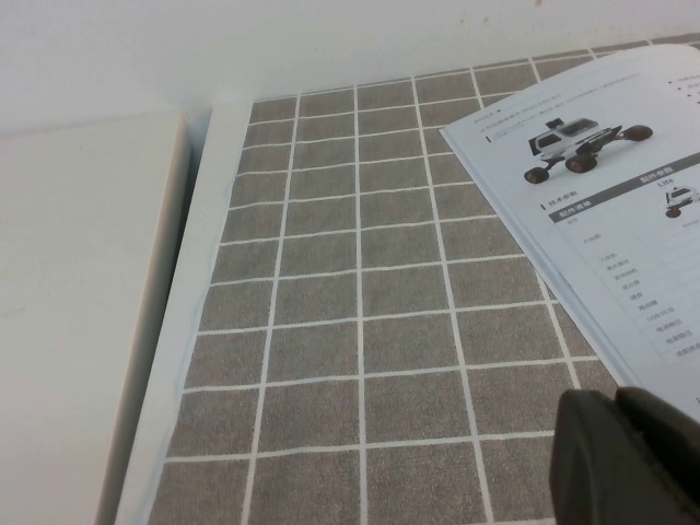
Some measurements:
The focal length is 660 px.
[request] How far back from the lens is point (x=452, y=85) in inches?
[reply] It's 22.5 in away.
[request] How far back from the lens is point (x=89, y=259) in inches?
[reply] It's 18.0 in away.
[request] How far back from the lens is point (x=509, y=505) in inches?
[reply] It's 10.7 in away.
